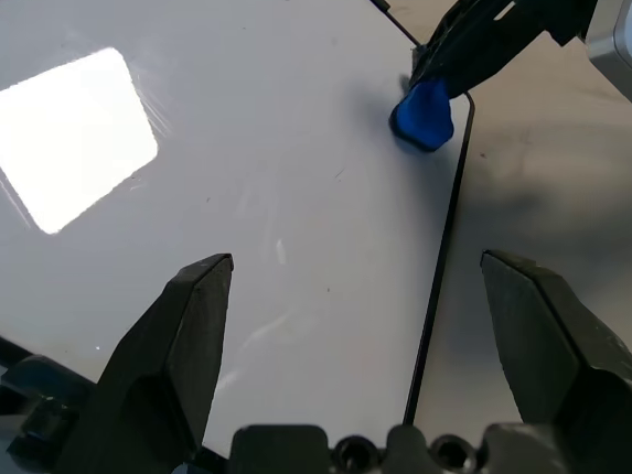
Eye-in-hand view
point (271,267) vs point (118,465) farther	point (271,267)
farther-by point (220,169) vs point (597,426)	9.7 cm
depth at point (588,449)	7.4 cm
